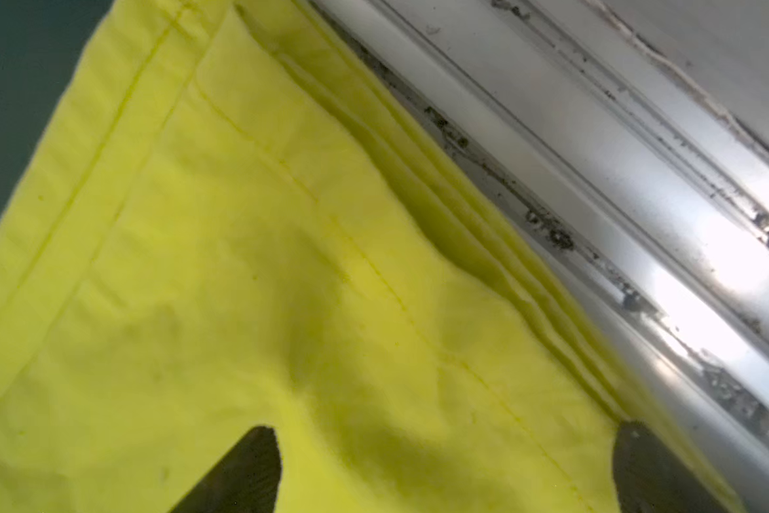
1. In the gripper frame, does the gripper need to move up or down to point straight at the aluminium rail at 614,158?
Up
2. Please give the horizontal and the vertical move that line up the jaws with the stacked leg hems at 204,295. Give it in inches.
2.4 inches to the left and 0.6 inches up
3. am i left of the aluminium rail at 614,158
Yes
